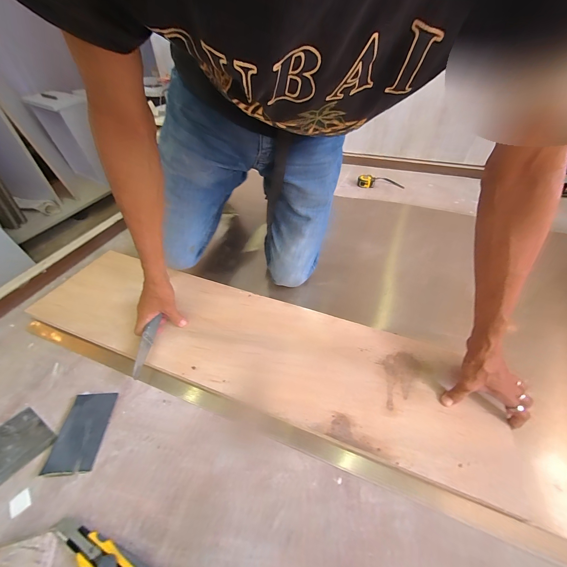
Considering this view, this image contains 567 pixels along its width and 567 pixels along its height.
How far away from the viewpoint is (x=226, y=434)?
0.41 meters

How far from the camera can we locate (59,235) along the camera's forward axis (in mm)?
1405

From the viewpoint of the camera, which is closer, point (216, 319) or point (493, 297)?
point (493, 297)

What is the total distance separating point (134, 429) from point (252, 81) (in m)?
0.51

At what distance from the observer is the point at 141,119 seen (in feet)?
0.99

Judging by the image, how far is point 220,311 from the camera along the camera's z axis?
0.58 meters

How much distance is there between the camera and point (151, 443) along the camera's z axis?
15.94 inches

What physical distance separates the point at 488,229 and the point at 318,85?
28.4cm

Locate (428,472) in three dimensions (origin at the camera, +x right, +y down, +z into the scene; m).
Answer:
(0.208, 0.272, 0.361)

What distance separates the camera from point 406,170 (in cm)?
121.3

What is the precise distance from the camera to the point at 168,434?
0.41m

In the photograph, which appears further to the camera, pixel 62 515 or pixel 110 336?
pixel 110 336

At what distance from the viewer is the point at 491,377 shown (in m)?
0.39

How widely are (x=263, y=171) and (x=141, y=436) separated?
518 millimetres

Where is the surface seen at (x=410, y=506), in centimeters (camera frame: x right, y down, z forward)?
(17.8, 31.2, 35.1)

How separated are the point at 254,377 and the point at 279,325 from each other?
0.410 ft

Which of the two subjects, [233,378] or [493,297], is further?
[233,378]

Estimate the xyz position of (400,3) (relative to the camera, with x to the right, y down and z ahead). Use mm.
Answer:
(77, -185, 166)

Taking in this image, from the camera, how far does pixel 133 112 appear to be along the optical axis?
28.7 cm

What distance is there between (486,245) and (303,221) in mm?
306

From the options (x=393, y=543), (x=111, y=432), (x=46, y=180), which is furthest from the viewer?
(x=46, y=180)

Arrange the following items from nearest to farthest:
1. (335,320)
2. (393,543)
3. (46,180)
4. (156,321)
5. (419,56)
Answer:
(419,56), (393,543), (156,321), (335,320), (46,180)

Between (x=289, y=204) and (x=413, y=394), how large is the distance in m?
0.43
